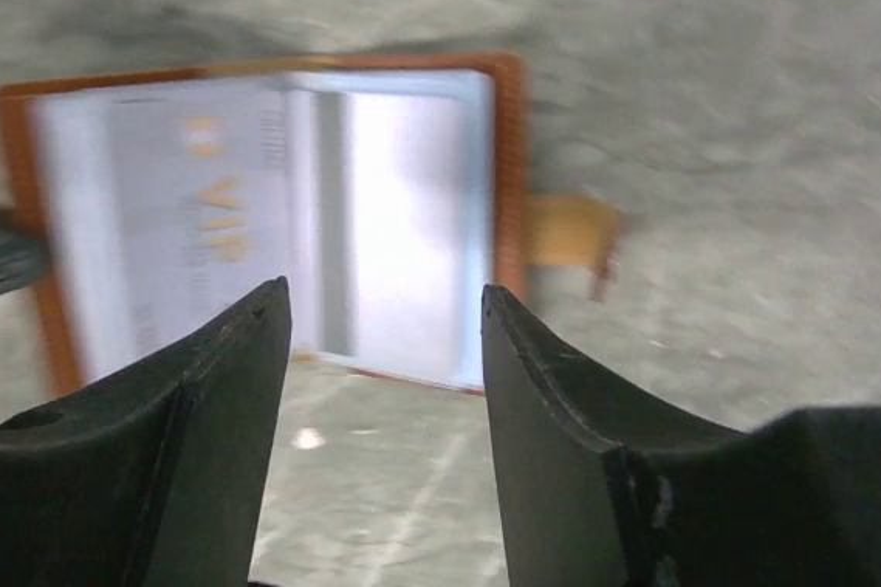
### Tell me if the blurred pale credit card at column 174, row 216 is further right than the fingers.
Nope.

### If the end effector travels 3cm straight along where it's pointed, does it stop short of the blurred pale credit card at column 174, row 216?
Yep.

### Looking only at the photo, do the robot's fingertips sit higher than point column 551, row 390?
Yep.

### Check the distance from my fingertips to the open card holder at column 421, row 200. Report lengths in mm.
65

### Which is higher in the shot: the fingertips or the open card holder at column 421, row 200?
The open card holder at column 421, row 200.

